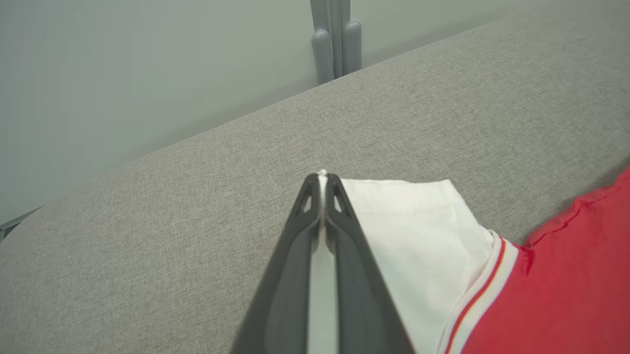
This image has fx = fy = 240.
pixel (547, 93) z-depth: 22 cm
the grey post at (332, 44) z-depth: 53 cm
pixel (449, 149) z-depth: 21 cm
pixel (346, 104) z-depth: 25 cm
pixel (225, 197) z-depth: 21 cm
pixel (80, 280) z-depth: 20 cm
